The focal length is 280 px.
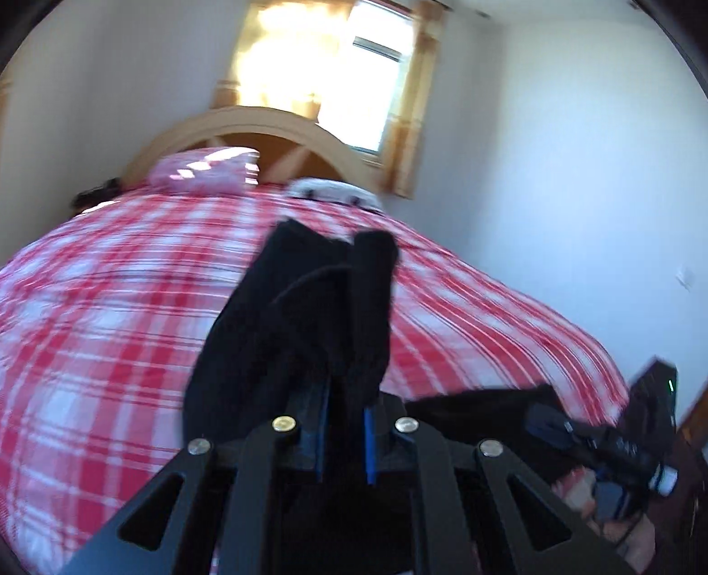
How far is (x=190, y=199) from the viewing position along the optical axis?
0.975 meters

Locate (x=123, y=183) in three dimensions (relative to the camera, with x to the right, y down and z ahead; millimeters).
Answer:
(-1502, -712, 1255)

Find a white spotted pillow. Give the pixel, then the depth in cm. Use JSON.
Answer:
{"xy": [332, 194], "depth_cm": 150.1}

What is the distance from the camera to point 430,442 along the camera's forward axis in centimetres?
6.4

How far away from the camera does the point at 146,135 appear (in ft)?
3.966

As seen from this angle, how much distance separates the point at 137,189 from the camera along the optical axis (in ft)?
3.561

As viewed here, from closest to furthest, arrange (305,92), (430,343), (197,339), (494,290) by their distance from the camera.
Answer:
1. (197,339)
2. (430,343)
3. (494,290)
4. (305,92)

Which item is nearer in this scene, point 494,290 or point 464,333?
point 464,333

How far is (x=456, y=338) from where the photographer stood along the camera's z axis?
1.270 feet

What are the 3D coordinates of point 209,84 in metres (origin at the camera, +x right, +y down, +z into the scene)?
(-0.900, -1.318, 1.237)

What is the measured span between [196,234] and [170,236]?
0.221 feet

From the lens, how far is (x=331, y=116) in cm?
167.6

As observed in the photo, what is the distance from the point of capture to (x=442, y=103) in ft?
5.999

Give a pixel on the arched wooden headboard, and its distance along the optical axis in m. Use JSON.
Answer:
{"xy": [246, 128], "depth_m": 1.447}

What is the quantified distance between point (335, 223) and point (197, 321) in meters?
0.779

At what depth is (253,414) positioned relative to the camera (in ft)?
0.342

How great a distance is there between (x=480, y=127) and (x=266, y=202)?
5.964 ft

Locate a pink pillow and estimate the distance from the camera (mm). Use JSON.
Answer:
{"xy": [205, 169], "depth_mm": 1088}

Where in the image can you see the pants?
[300,318]

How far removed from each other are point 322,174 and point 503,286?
140.0 centimetres

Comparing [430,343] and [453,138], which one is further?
[453,138]
